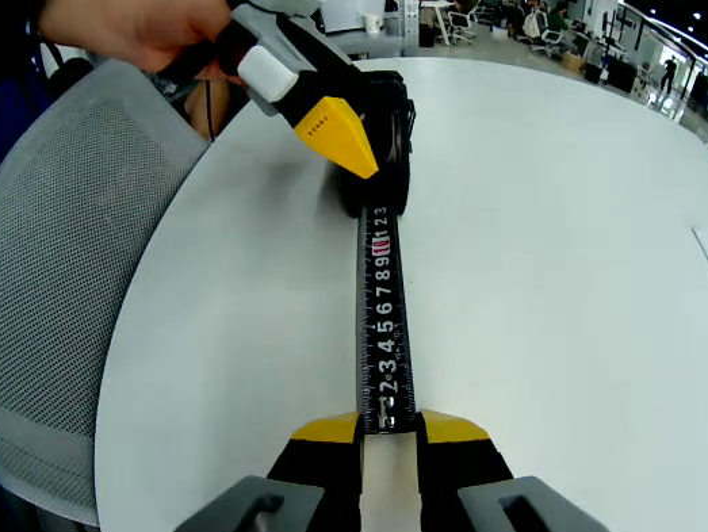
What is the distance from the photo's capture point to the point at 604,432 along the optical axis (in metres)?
0.09

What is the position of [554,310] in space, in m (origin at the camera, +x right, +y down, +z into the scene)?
(0.116, 0.025, 0.137)

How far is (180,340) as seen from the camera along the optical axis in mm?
163

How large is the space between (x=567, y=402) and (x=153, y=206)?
0.40m

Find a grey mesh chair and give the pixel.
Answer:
(48,286)

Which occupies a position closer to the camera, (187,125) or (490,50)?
(187,125)

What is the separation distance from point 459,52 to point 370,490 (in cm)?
410.1

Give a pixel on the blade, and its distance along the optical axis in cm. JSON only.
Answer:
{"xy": [383, 313], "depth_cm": 13.8}

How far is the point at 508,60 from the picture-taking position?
2543 millimetres

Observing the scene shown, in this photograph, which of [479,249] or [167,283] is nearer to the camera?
[479,249]

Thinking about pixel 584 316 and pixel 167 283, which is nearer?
pixel 584 316

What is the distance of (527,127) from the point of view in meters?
0.25

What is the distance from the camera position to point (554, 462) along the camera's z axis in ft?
0.30

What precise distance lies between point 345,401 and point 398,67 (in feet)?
1.60

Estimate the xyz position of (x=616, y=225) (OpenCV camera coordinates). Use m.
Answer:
(0.216, -0.038, 0.163)

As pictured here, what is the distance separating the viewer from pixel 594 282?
141 mm

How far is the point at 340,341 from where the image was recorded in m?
0.15

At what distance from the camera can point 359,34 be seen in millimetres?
852

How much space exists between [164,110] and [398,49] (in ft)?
2.72
